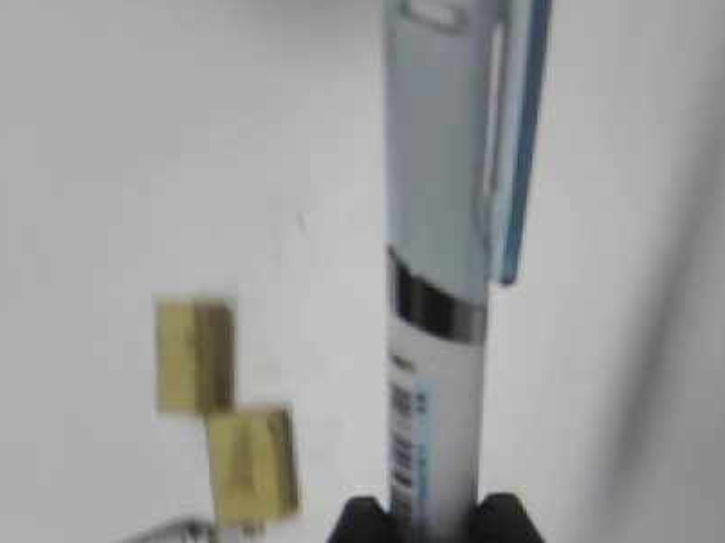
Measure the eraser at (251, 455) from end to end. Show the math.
True size ≈ 3.3 cm
Opposite edges: (247, 411), (258, 522)
Size in the image = √((258 - 247)² + (522 - 411)²) = 112 px
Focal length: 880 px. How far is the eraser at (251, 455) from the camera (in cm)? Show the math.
Depth = focal length · true size / size in the image = 880 · 3.3 / 112 = 25.9 cm
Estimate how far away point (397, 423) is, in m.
0.102
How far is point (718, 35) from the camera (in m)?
0.233
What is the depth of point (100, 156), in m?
0.263
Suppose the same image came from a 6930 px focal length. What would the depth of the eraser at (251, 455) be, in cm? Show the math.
Depth = focal length · true size / size in the image = 6930 · 3.3 / 112 = 204.2 cm
